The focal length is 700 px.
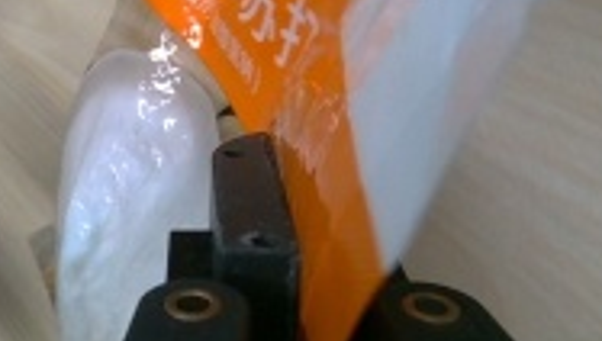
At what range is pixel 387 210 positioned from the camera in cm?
7.6

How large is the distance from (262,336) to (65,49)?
20.6 centimetres

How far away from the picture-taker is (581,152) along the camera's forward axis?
194 mm

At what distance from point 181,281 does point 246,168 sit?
2.4 centimetres

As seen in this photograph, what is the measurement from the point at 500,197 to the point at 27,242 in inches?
5.84

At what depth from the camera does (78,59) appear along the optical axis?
0.252 m

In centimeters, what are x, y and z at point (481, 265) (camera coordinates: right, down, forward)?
(4.5, 2.4, 18.9)

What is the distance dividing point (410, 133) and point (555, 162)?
131 millimetres

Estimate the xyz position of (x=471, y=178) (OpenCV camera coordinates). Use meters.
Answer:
(0.045, 0.002, 0.199)

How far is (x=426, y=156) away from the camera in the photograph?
0.076m

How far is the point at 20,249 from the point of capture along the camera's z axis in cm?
22.7

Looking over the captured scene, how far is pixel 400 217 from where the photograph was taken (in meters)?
0.076

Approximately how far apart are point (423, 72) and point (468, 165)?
13.0 centimetres

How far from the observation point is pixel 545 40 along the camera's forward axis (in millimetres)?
209

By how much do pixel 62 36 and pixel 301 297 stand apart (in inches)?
8.31

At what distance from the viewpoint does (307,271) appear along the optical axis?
81 mm

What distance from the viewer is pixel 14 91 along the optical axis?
0.255m

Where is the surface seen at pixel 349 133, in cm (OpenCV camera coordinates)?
(0.5, -0.4, 7.9)
